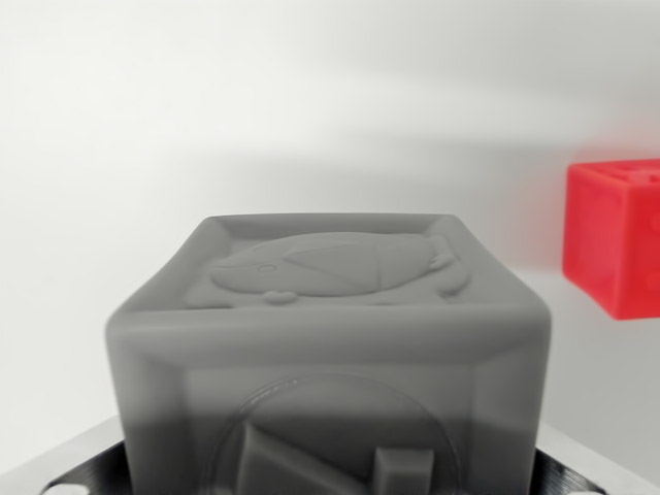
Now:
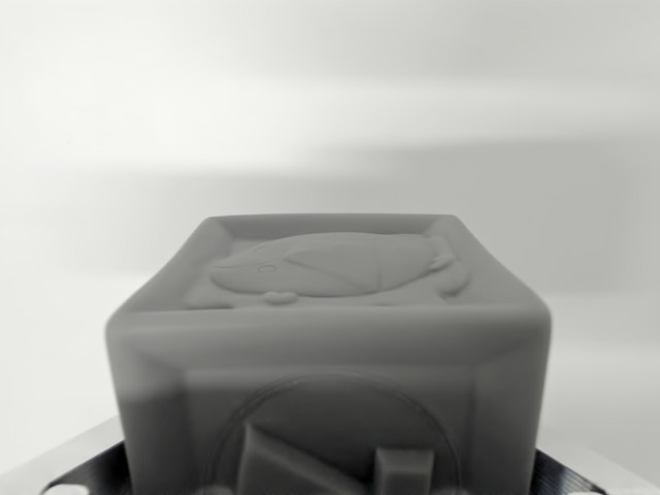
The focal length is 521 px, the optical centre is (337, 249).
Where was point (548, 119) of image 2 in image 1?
[54, 145]
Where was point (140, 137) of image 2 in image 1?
out of view
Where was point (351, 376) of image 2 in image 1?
moved
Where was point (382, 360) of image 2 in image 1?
moved
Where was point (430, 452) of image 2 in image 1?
on the gripper
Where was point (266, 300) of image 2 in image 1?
moved
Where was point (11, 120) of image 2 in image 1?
out of view
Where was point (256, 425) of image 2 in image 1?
moved
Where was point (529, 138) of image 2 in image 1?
[42, 158]
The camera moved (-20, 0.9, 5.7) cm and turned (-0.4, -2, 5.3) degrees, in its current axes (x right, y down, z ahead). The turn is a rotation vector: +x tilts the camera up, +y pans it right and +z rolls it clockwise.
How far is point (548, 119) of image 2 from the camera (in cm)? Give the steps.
Same point in image 1: (54, 145)
Lens distortion: small
Without the rotation = (54, 145) rotated by (0.4, 2, -5.3) degrees = (68, 168)
Shift in x = 68 - 548 = -480 px
Pixels from centre = 68 - 337 = -269 px
Depth = (focal length * move right - pixels from centre * move ahead) / shift = (521 * (-20) - (-269) * 5.7) / (-480) = (-10420 - (-1533.3)) / (-480) = -8886.7 / (-480) = 18.5 cm
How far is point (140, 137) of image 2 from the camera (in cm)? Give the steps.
Same point in image 1: out of view, so can't triangulate
Depth: about 19.0 cm
